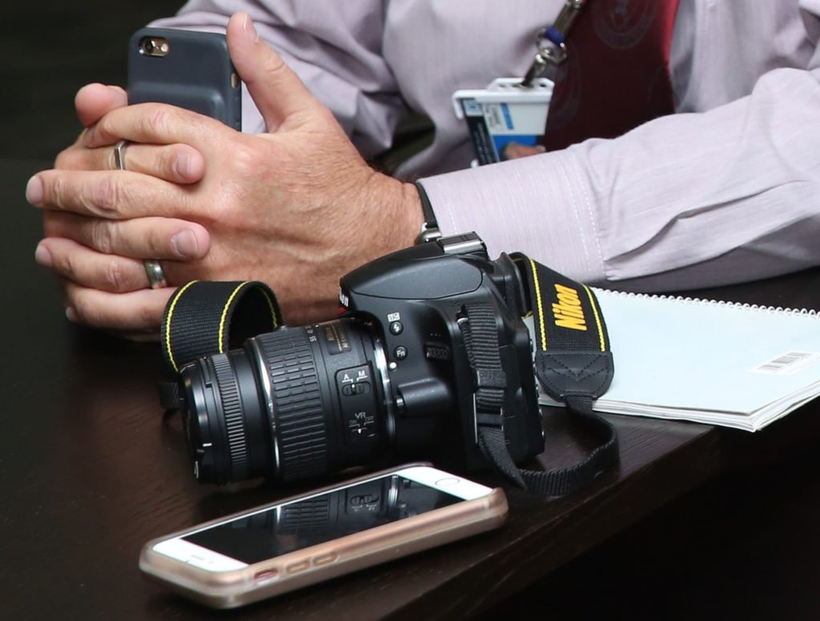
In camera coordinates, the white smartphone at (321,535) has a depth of 27.0 in.
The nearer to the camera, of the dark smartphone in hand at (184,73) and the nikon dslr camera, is the nikon dslr camera.
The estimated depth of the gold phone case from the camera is 26.2 in.
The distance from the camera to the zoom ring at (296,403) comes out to 29.2 in.
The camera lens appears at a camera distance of 29.2 in.
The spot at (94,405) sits 33.7 in from the camera.
